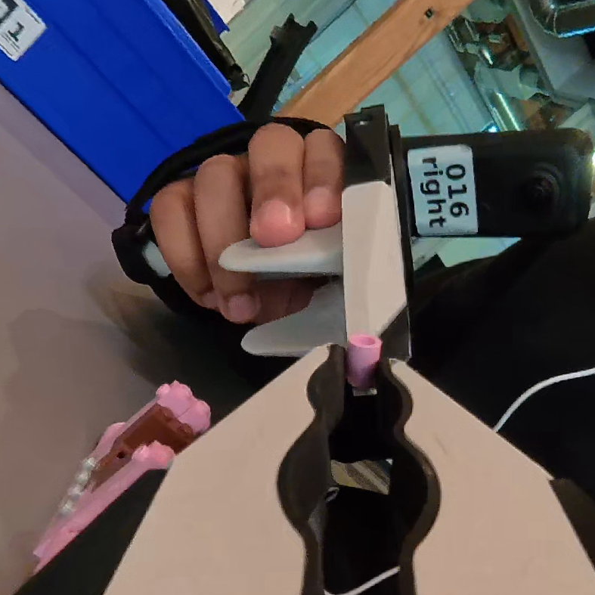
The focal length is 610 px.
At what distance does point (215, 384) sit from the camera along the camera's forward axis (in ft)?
1.180

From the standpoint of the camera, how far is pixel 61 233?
1.118 ft

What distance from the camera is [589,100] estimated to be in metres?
3.922

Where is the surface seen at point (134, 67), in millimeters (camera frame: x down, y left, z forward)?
(-134, 97, 438)

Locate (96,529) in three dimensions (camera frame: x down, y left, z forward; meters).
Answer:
(0.033, 0.027, 0.084)

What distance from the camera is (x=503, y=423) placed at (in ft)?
0.964

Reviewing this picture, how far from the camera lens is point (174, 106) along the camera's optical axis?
17.69 inches

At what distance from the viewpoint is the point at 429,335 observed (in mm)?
375

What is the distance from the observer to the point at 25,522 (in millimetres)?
171

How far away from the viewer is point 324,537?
0.323m

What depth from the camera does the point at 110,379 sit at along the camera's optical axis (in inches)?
10.56
